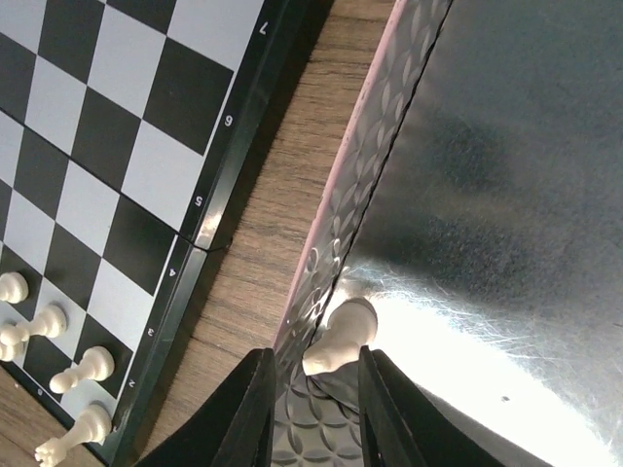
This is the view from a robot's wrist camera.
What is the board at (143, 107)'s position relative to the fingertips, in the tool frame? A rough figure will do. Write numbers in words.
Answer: Left three inches; up two inches; forward three inches.
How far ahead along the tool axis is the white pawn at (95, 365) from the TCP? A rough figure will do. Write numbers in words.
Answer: Two inches.
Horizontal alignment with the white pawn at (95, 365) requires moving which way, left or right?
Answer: Left.
